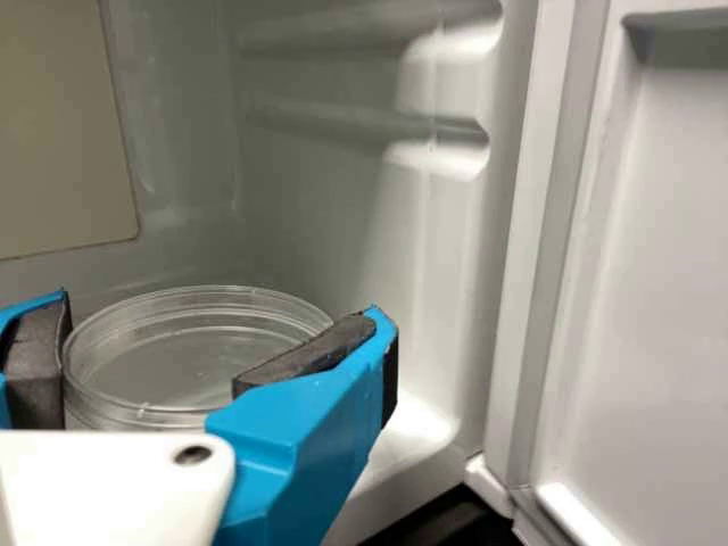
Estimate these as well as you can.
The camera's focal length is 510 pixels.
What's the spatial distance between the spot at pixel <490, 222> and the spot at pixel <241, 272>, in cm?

28.5 cm

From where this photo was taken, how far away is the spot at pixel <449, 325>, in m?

0.254 m

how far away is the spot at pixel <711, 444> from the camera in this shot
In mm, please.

150 mm

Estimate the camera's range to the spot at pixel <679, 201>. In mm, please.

148 mm

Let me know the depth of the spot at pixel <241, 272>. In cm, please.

45.6 cm

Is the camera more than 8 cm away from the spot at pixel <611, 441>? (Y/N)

Y

